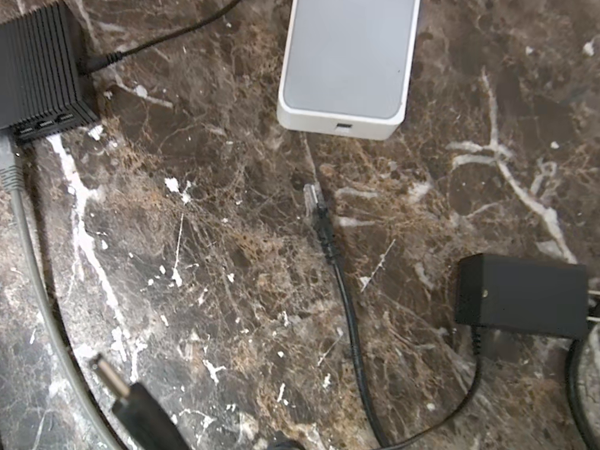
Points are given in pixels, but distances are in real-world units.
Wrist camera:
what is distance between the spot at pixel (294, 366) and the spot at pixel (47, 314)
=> 155 millimetres
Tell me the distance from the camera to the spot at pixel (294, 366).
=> It's 237 millimetres away.
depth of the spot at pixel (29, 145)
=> Approximately 239 millimetres.
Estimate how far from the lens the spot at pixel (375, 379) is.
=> Maybe 242 millimetres.
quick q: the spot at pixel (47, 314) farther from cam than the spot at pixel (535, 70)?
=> No
